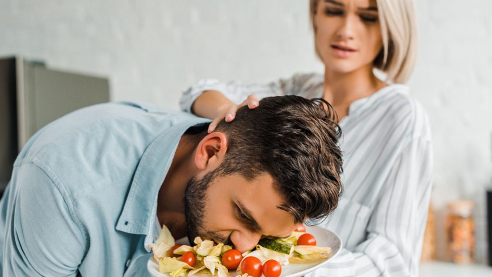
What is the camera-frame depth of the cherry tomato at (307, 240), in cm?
102.3
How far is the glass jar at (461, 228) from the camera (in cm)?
240.4
